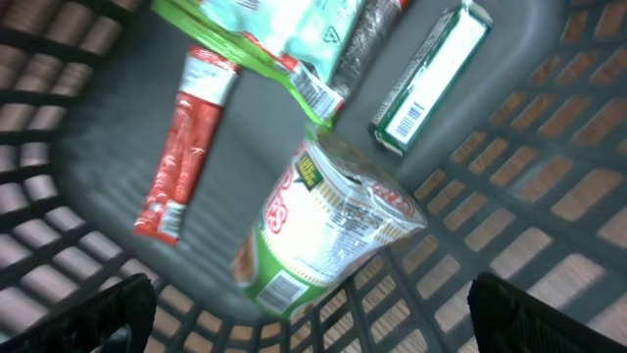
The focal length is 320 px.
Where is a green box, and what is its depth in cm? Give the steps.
Location: (430, 75)
Edges: (411, 62), (449, 88)
Size in pixels = √((449 - 411)² + (88 - 62)²) = 46 px
Actual size ≈ 2.9 cm
Depth = focal length × actual size / size in pixels = 320 × 2.9 / 46 = 20.2 cm
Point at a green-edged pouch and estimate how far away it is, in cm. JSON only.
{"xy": [265, 35], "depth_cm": 17.6}
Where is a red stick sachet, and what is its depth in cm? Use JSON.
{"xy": [184, 142], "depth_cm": 22.0}
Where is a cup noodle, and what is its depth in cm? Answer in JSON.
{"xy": [328, 230], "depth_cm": 16.2}
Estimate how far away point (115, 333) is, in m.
0.078
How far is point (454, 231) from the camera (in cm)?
17.1
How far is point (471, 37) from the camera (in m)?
0.190
